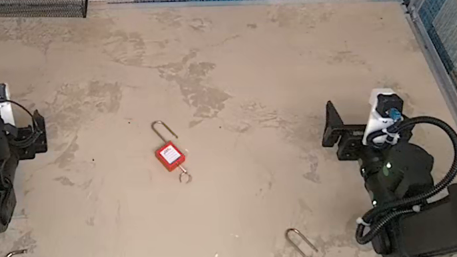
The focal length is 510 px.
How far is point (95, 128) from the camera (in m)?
1.02
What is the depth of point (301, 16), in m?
1.22
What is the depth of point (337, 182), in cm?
93.4
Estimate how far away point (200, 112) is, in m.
1.04
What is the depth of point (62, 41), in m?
1.17
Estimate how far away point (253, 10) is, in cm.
124.3
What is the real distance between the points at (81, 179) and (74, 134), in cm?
10.1
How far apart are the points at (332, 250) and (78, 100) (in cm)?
55.5
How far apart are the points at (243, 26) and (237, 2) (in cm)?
11.1
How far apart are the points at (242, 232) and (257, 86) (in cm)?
32.6
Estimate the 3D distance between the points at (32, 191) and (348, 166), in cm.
59.4
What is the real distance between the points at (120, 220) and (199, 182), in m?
0.16
